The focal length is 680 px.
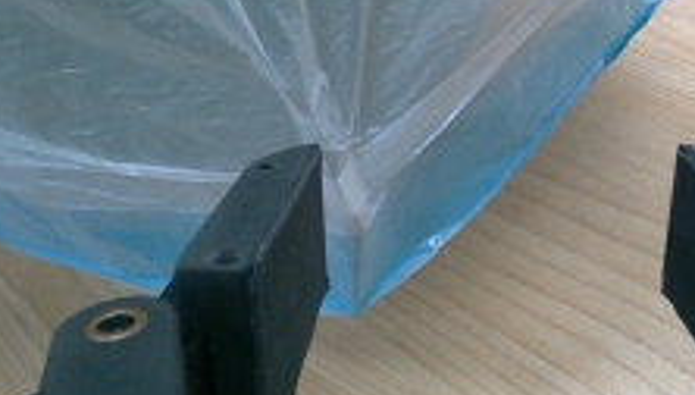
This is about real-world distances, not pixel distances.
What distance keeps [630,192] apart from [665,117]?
3.8cm

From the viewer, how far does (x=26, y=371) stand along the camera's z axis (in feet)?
0.772

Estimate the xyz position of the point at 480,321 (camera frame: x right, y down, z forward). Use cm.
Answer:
(3.8, 3.5, 19.4)

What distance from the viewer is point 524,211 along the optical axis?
0.217 meters

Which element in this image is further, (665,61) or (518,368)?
(665,61)

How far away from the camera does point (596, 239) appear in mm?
200

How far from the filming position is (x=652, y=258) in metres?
0.189

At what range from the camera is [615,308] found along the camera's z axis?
0.599ft

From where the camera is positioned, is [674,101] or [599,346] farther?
[674,101]

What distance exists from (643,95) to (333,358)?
0.144 metres

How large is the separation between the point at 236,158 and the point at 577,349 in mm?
102

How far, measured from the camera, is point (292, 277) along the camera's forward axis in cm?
8.6

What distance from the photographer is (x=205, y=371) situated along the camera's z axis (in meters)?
0.074

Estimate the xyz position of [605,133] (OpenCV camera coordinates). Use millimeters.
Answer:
(91, -22, 229)

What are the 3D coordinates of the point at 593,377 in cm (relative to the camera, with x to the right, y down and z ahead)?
(6.3, 4.6, 17.1)

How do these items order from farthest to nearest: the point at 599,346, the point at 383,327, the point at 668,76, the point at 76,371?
the point at 668,76 > the point at 383,327 > the point at 599,346 > the point at 76,371

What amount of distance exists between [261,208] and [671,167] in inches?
6.71

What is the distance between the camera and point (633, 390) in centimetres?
16.6

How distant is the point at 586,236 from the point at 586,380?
0.048 metres

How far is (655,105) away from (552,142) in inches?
1.58

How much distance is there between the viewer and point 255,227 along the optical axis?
0.265 feet

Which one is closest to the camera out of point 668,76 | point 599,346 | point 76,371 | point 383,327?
point 76,371
